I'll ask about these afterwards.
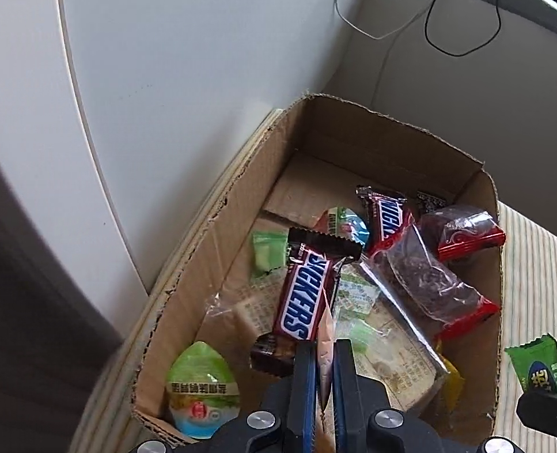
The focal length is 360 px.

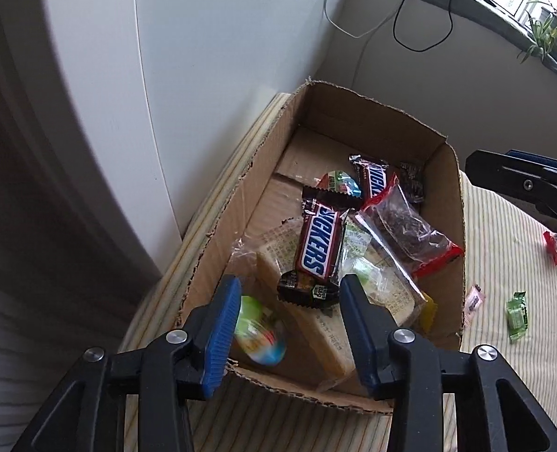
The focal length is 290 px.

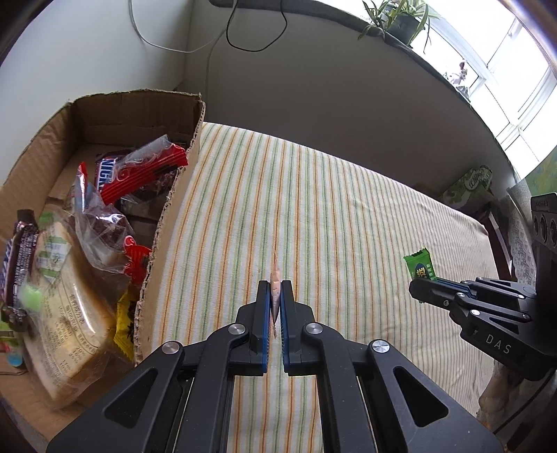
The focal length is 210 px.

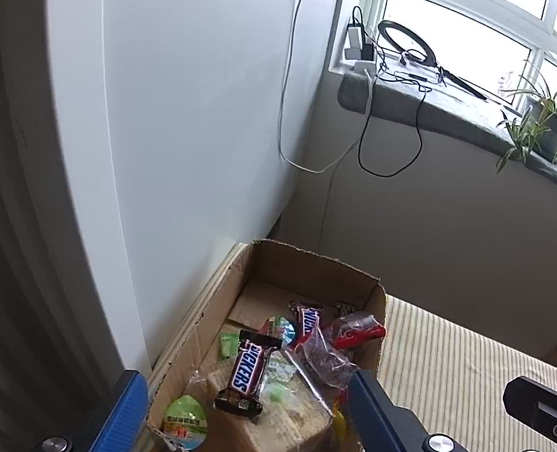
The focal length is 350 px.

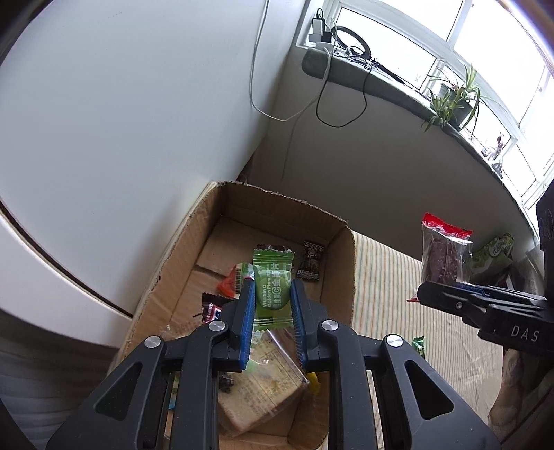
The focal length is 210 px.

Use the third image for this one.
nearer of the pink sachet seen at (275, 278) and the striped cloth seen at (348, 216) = The pink sachet.
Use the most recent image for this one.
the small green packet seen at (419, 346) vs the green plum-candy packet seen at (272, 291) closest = The green plum-candy packet.
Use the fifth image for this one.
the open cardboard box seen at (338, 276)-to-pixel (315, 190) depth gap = 51 cm.
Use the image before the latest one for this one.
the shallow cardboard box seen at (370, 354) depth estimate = 33 cm.
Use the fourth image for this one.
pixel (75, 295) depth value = 21 cm.
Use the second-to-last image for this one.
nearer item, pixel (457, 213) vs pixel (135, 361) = Pixel (135, 361).
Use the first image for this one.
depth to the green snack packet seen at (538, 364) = 10 cm.
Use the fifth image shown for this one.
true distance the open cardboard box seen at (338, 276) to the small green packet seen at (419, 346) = 19 cm.
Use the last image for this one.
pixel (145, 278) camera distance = 21 cm.
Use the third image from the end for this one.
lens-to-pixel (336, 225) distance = 20 cm.
